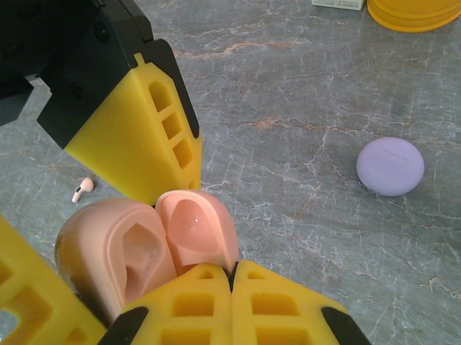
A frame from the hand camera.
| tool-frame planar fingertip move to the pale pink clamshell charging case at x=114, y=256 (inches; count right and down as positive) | (-1.1, -1.0) |
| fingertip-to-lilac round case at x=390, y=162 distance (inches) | 7.3 |
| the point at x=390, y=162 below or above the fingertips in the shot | above |
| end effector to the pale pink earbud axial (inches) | 8.2 |
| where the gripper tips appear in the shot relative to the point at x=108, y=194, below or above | below |
